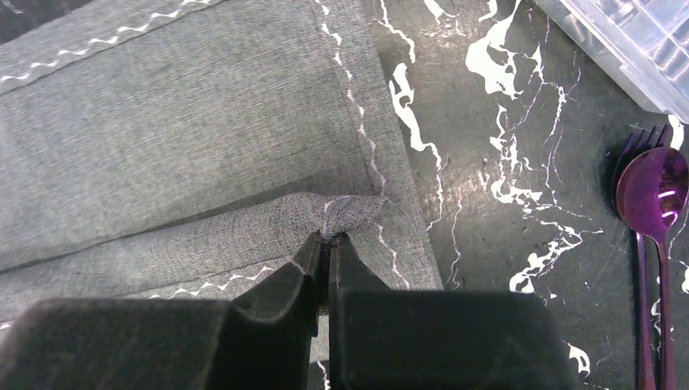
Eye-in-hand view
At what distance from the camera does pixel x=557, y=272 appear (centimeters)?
Approximately 23.4 centimeters.
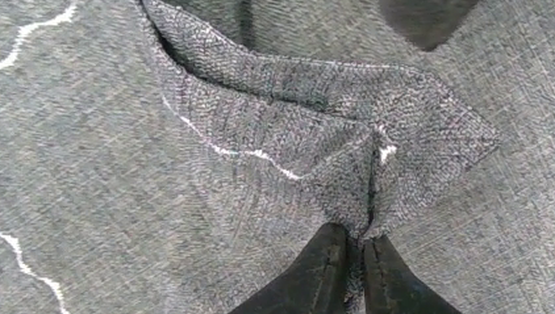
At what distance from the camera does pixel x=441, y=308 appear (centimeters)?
Approximately 8.8 centimeters.
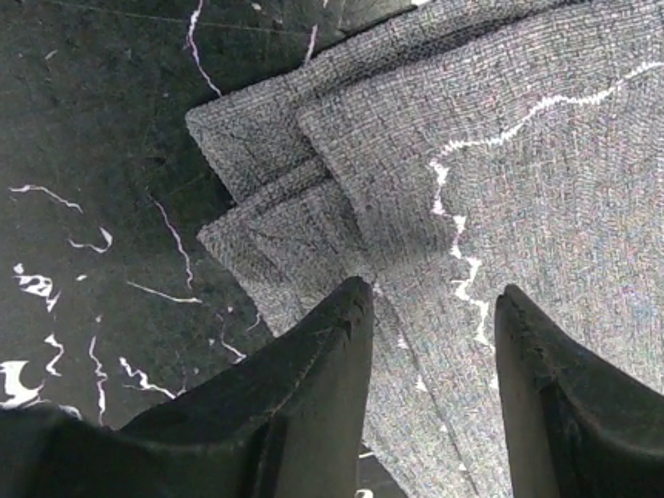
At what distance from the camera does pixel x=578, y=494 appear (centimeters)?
Approximately 5.9 centimeters.
